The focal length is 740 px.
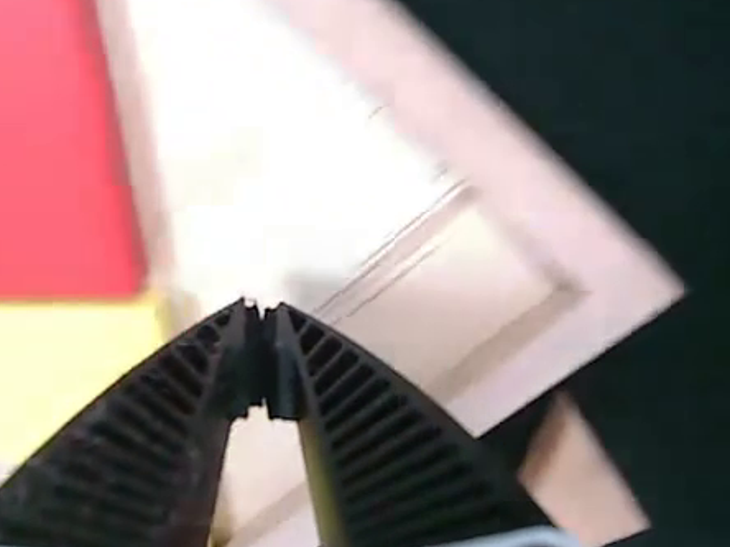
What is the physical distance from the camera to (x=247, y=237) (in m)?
0.12

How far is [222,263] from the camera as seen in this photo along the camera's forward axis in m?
0.12

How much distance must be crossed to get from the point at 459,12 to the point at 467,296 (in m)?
0.05

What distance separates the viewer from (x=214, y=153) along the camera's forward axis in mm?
115

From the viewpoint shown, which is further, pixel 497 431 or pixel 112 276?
pixel 497 431

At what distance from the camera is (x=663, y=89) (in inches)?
4.47

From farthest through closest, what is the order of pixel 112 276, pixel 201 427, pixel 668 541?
pixel 668 541 > pixel 112 276 > pixel 201 427

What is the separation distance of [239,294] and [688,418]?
0.287 ft

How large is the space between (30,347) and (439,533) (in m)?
0.08

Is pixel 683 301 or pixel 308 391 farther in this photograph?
pixel 683 301

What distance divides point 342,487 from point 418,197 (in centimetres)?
4.8

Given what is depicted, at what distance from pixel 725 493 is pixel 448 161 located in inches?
3.73

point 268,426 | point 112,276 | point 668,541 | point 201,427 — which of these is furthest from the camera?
point 668,541

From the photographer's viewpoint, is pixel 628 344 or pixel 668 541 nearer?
pixel 628 344

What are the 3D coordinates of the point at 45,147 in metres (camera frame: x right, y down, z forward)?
(-0.049, -0.019, 0.110)

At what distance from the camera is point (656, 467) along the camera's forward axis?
15.4cm

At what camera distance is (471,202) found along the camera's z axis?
4.74 inches

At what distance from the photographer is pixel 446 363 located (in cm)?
13.8

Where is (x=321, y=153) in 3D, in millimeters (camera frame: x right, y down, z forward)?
(-7, -19, 115)

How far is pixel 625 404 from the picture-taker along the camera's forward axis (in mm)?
145

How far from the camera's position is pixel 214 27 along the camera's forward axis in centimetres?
10.4

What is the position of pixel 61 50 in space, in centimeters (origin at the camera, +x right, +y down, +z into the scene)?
(-4.3, -3.2, 10.3)

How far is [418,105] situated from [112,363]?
7.2 cm
